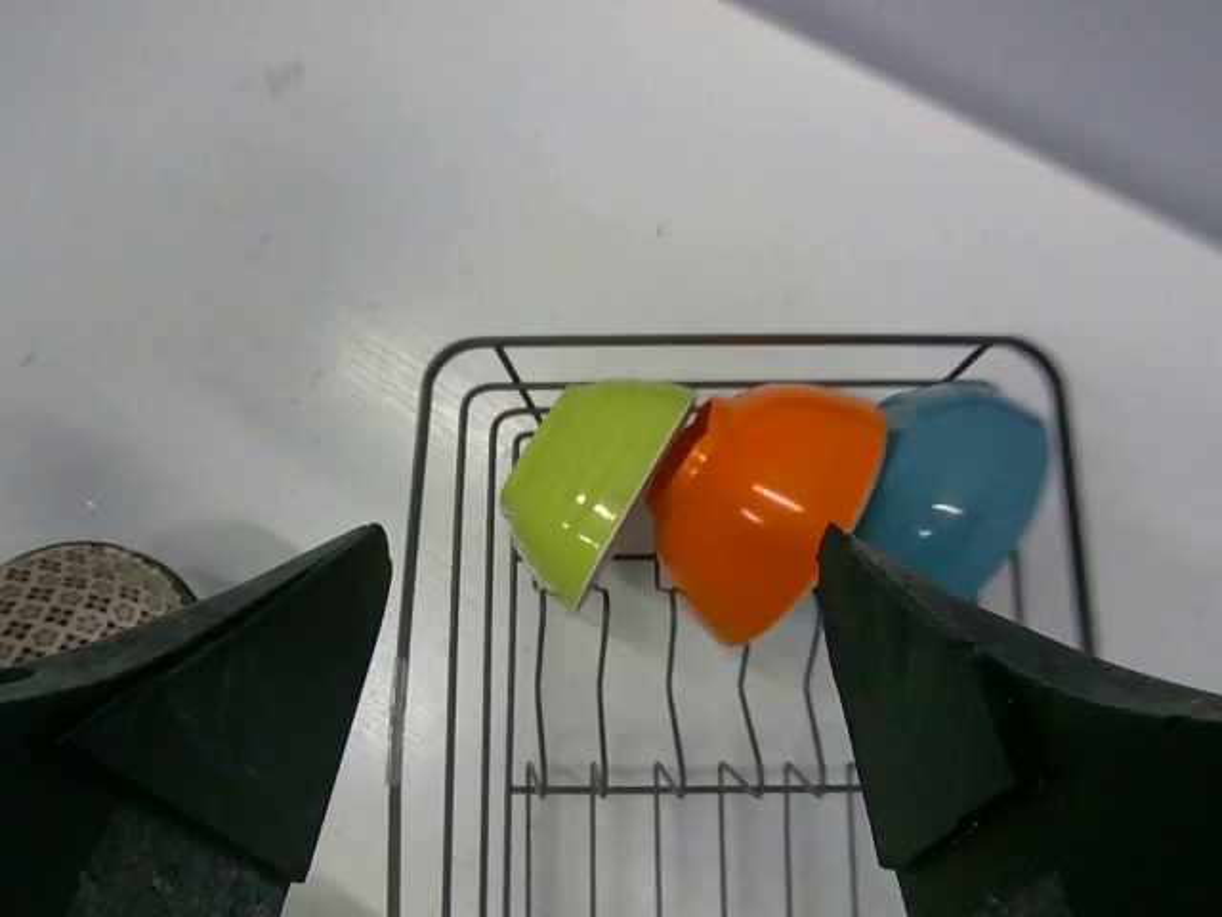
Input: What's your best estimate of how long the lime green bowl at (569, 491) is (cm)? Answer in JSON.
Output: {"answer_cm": 7.9}
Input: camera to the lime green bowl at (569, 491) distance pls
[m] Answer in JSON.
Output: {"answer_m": 0.271}
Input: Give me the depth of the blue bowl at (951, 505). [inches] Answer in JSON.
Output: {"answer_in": 10.2}
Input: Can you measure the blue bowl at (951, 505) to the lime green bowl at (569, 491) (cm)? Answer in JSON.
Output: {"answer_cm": 13.3}
